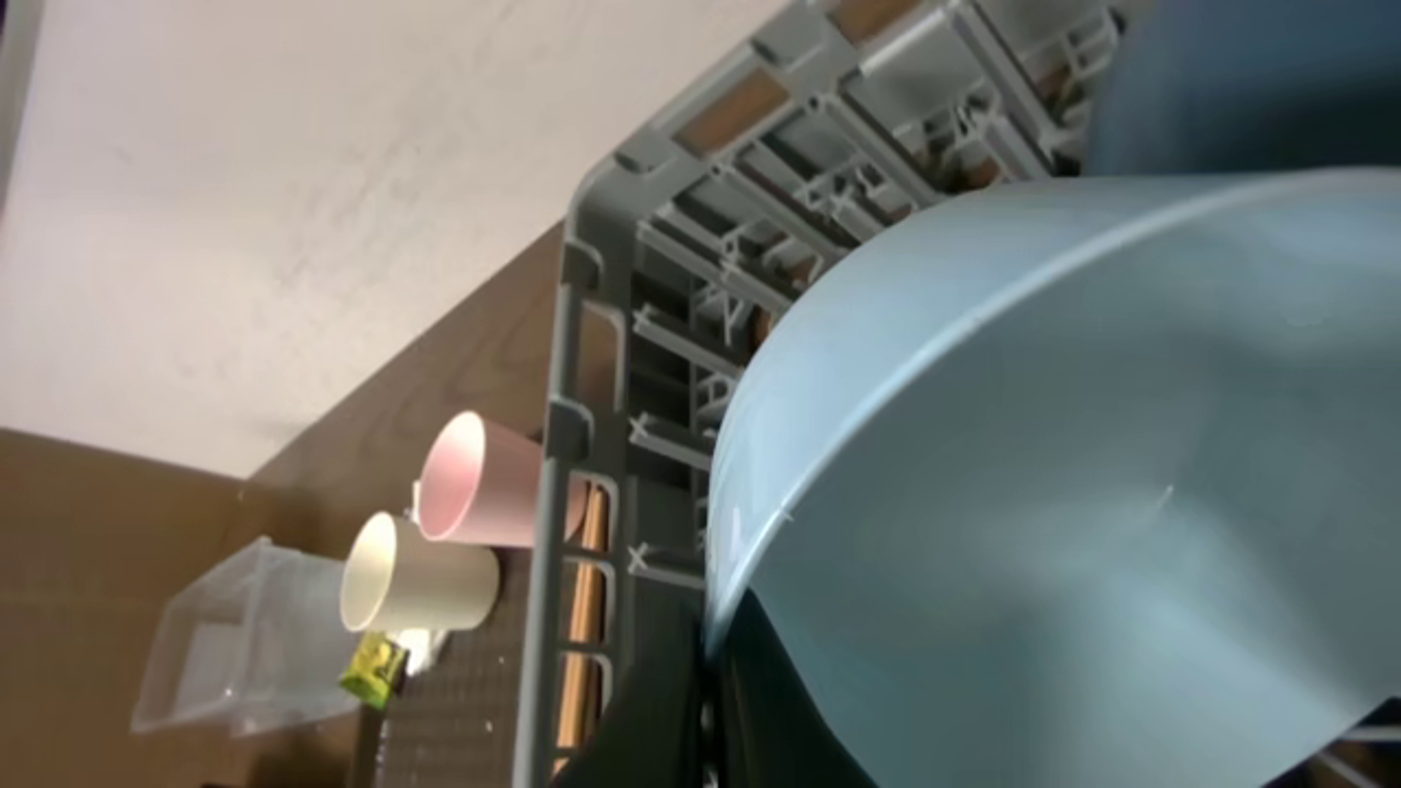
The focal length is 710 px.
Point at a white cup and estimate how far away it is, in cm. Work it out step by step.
Position in the image: (417, 583)
Edges: (344, 571), (498, 571)
Span in the image = 498 − 344 = 154 px
Actual span ≈ 10.4 cm
Depth = focal length × actual span ÷ span in the image = 710 × 10.4 ÷ 154 = 47.9 cm
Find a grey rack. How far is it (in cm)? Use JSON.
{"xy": [911, 99], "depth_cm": 34.2}
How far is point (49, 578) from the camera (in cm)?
98.1
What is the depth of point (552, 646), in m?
0.29
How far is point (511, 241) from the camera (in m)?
0.66
